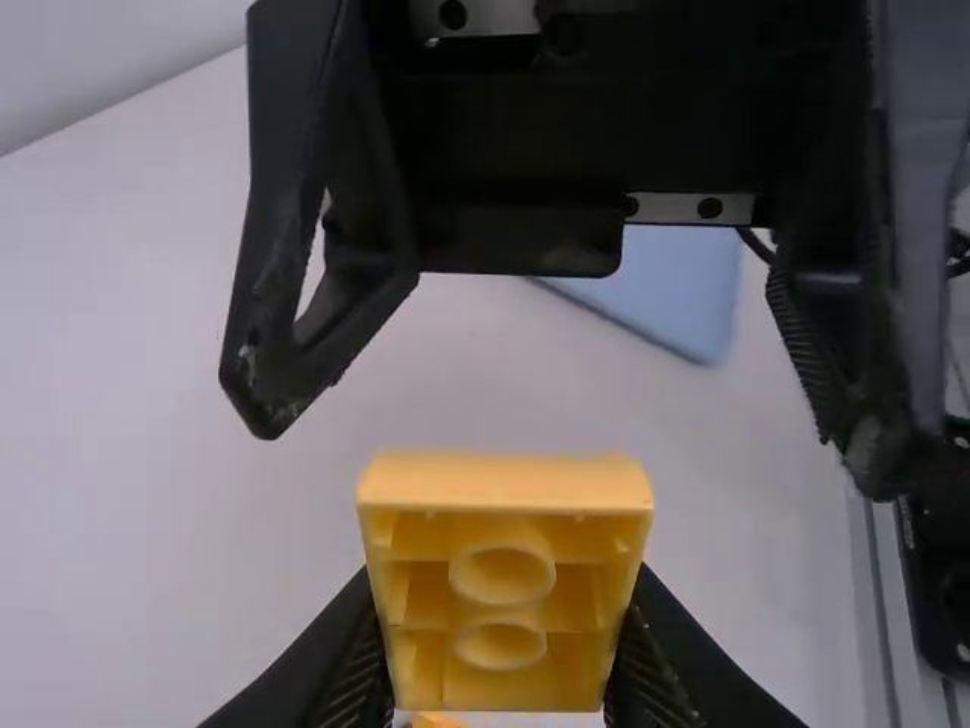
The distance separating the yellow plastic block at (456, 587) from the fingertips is 2 centimeters.
